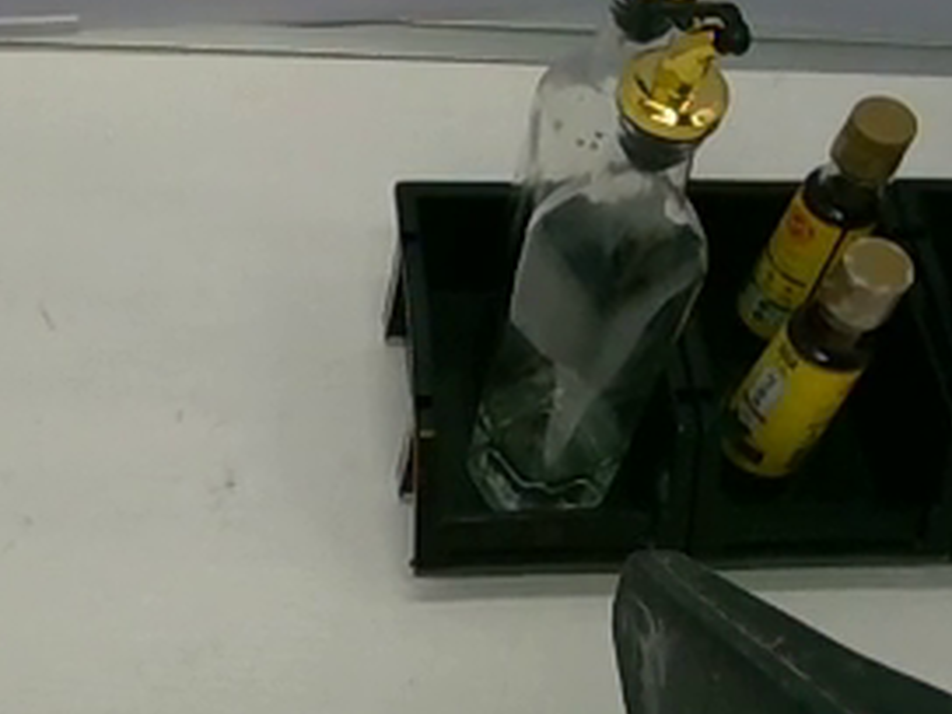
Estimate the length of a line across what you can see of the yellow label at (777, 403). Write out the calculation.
Actual size ≈ 4.0 cm
Endpoints: (746, 383), (822, 433)
Apparent size = √((822 − 746)² + (433 − 383)²) = 91 px
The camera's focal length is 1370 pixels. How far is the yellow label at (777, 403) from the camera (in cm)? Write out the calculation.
Depth = focal length × actual size ÷ apparent size = 1370 × 4.0 ÷ 91 = 60.2 cm
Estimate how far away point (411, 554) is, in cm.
63.1
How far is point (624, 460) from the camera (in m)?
0.62
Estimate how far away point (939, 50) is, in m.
0.83
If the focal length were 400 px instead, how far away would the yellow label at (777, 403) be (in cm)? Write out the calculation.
Depth = focal length × actual size ÷ apparent size = 400 × 4.0 ÷ 91 = 17.6 cm
